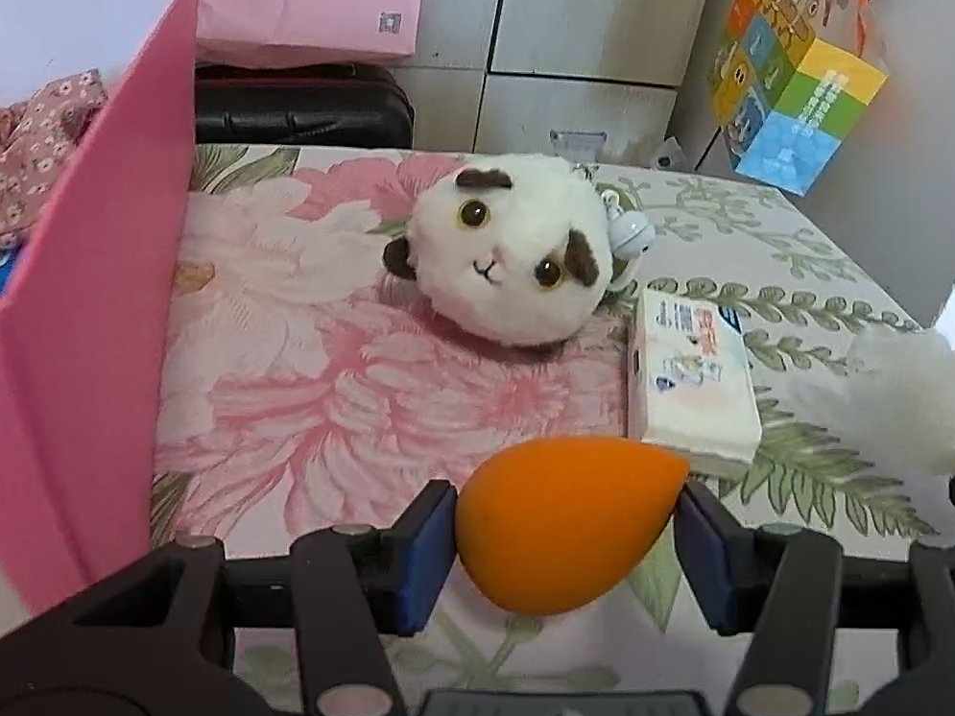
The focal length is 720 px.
The vector from the orange sponge @ <554, 518> to the round white plush toy @ <506, 246> has a length of 11.5 cm.
For the round white plush toy, the width is 7.1 cm.
Looking through the camera, the round white plush toy is about 23.1 cm away.
